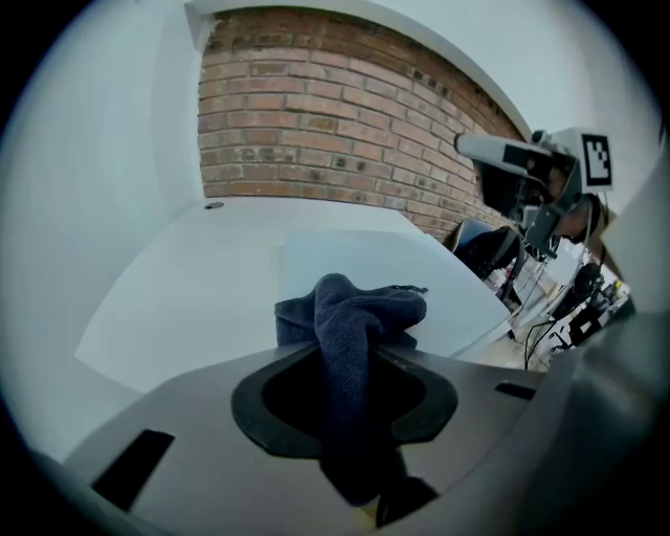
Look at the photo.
Operator: In this image, is pixel (x=343, y=130) over 240 millimeters away from the camera? Write 1 for yes and 0 for no.
Robot: 1
Operator: Which of the two, pixel (x=464, y=220) or pixel (x=246, y=170), is further from the camera?
Robot: pixel (x=464, y=220)
Operator: Is pixel (x=263, y=220) or is pixel (x=348, y=203) the farther one from the camera?
Robot: pixel (x=348, y=203)
Operator: Say which is more distant from the camera: pixel (x=246, y=314) or pixel (x=383, y=139).
Robot: pixel (x=383, y=139)
Operator: How far is it from pixel (x=246, y=314) over to the brick wall seen at (x=314, y=126) (millimetres)? Number only.
Robot: 573
Operator: Tell me how far into the scene the brick wall seen at (x=314, y=126) sits, measured from the camera. Answer in millimetres. Number only.
Robot: 415
